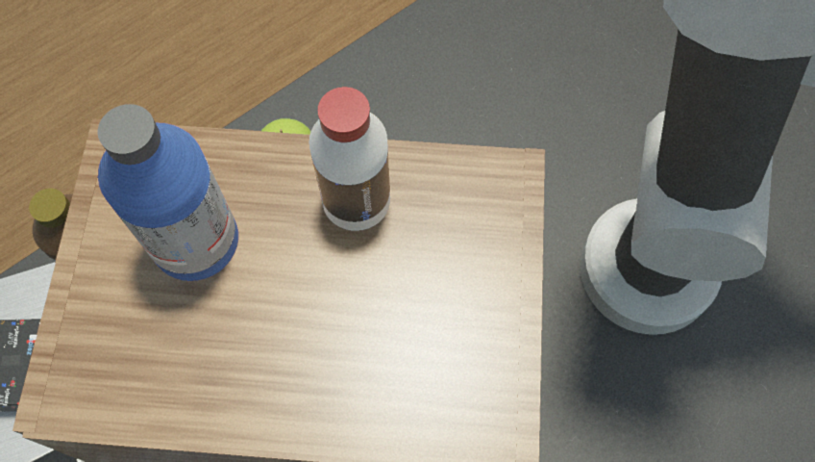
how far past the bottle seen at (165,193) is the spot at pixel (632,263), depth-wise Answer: The depth gap between the bottle seen at (165,193) and the farther spot at pixel (632,263) is 267mm.
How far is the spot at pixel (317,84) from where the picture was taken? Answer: The spot at pixel (317,84) lies at roughly 903mm from the camera.
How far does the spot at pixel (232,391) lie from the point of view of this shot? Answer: The camera's distance to the spot at pixel (232,391) comes out to 553mm.
